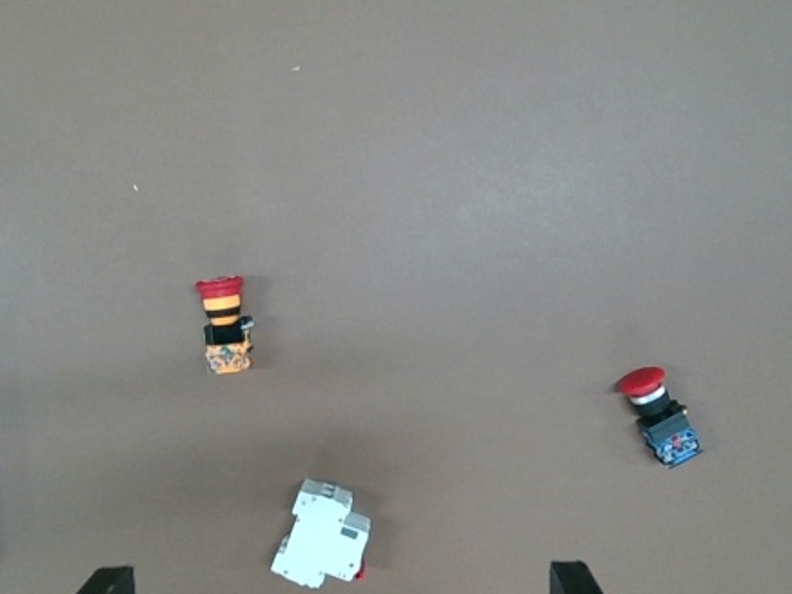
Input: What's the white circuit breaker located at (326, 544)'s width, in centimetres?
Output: I'd put it at 5.8 centimetres.
